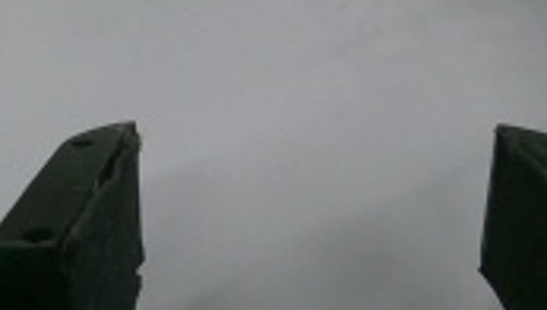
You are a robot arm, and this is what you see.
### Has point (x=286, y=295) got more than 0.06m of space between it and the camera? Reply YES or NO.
YES

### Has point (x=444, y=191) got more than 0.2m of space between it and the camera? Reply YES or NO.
NO

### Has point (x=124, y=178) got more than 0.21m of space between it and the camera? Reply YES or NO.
NO

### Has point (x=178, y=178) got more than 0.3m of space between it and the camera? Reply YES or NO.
NO

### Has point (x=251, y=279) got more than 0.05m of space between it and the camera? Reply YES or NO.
YES

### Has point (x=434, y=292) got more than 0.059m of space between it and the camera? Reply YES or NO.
YES

